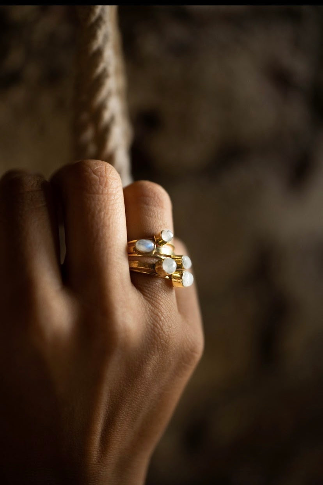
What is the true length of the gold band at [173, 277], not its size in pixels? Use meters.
0.021 meters.
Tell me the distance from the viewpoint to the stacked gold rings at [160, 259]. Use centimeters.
16.8 centimeters.
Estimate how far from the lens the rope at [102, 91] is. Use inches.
7.5 inches.
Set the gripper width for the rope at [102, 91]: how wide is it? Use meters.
0.018 meters.
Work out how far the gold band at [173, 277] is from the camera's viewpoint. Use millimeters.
171 millimeters.
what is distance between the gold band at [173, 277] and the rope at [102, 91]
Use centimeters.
7.3 centimeters.
